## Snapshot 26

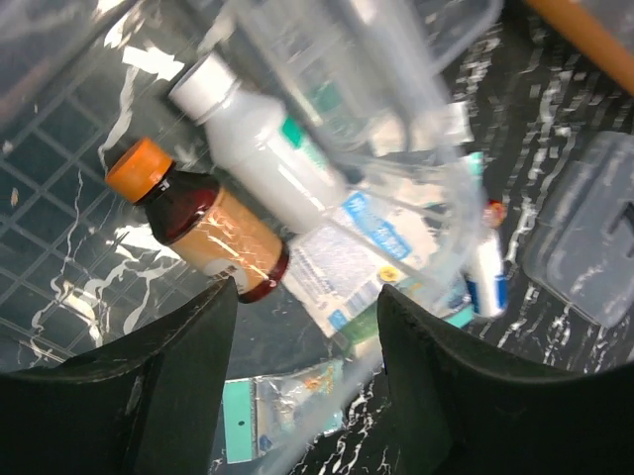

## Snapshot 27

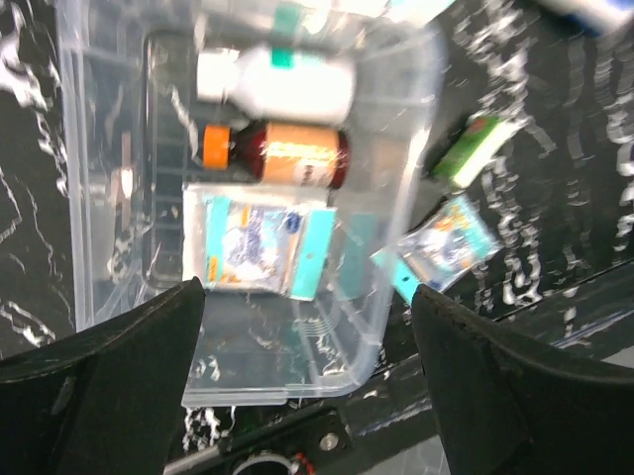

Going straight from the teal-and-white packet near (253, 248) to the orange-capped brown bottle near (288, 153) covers 0.073m.
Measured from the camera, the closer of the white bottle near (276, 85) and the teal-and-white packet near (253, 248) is the white bottle.
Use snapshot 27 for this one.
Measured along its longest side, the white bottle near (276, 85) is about 0.101m.
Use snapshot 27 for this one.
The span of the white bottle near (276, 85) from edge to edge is 0.044m.
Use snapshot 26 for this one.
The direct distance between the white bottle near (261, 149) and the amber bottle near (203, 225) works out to 0.046m.
